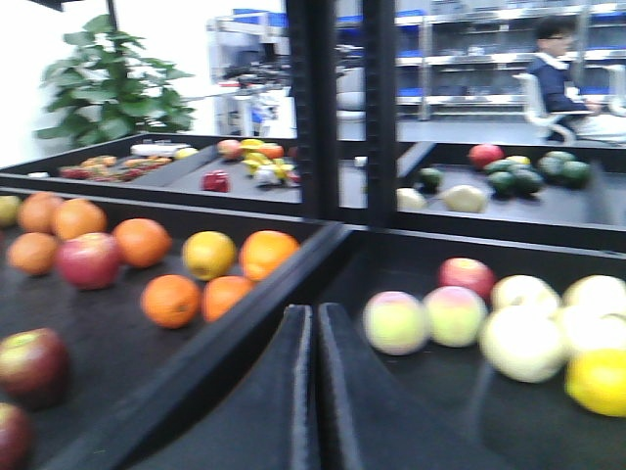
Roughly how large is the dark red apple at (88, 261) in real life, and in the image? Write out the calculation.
Actual span ≈ 9.1 cm
Endpoints: (85, 234), (92, 289)
Span in the image = √((92 − 85)² + (289 − 234)²) = 55 px
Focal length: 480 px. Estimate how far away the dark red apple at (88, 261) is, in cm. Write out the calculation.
Depth = focal length × actual span / span in the image = 480 × 9.1 / 55 = 79.4 cm
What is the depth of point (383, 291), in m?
0.774
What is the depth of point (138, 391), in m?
0.457
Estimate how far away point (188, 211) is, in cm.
100.1
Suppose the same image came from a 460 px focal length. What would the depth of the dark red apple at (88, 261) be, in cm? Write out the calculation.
Depth = focal length × actual span / span in the image = 460 × 9.1 / 55 = 76.1 cm
